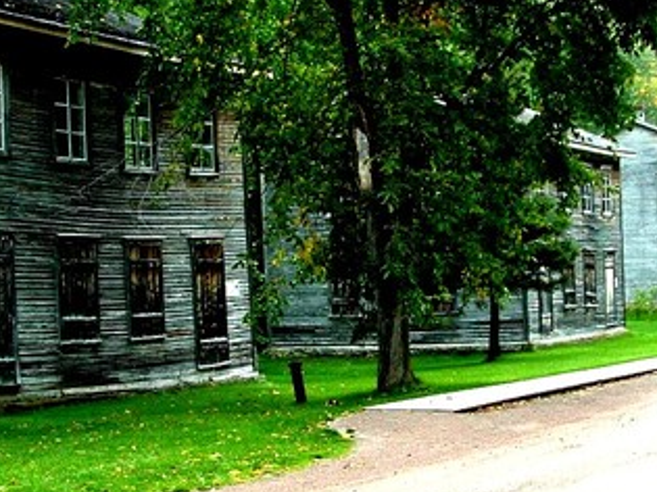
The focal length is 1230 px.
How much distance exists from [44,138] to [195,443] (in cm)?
1086

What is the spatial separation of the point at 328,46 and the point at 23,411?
30.9 feet

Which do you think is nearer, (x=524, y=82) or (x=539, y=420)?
(x=539, y=420)

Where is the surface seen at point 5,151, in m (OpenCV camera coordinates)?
(-6.39, -1.87, 24.66)

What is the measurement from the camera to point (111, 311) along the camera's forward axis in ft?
88.7

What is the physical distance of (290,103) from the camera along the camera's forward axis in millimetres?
23604

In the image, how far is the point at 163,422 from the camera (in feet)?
67.4

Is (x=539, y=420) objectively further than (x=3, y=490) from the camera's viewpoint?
Yes

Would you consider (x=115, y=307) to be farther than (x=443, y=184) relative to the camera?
Yes

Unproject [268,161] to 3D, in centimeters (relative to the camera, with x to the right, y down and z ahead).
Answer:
(-116, -163, 2389)

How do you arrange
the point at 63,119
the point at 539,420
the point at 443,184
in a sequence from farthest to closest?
the point at 63,119, the point at 443,184, the point at 539,420

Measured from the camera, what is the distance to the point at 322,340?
1522 inches

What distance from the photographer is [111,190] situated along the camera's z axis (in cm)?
2732

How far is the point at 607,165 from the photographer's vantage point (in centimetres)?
4805

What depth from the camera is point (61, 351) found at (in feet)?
83.9

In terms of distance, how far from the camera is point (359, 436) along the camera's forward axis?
16848mm

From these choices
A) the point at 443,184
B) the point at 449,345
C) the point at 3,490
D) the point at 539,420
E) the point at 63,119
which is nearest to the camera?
the point at 3,490

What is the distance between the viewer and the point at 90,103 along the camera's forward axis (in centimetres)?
2705

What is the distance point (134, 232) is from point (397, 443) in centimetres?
1331

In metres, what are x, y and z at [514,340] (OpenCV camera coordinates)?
(5.84, 2.99, 38.26)

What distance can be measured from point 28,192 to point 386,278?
7.71 m

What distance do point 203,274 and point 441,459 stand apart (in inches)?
657

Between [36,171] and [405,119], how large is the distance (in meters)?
8.11
